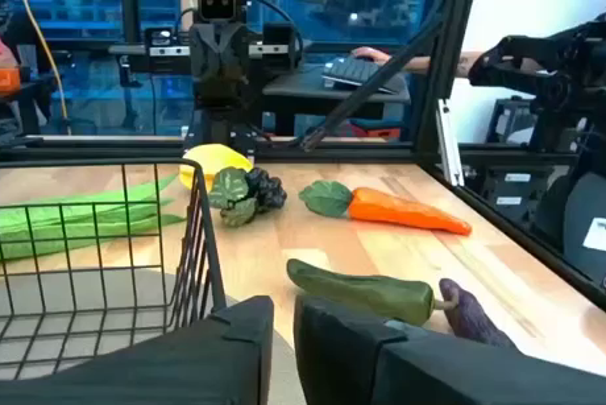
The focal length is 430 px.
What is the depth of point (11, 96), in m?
1.87
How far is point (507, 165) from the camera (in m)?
0.82
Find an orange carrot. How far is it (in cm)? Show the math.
Location: (374, 205)
Endpoints: (350, 201), (453, 217)
Apparent span = sqrt((453 - 350)**2 + (217 - 201)**2) = 104 px
Actual span ~ 13.4 cm
Distance from the camera = focal length * actual span / apparent span = 430 * 13.4 / 104 = 55.4 cm
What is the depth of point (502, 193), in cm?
84.6
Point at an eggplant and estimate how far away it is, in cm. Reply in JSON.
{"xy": [470, 323], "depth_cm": 34.1}
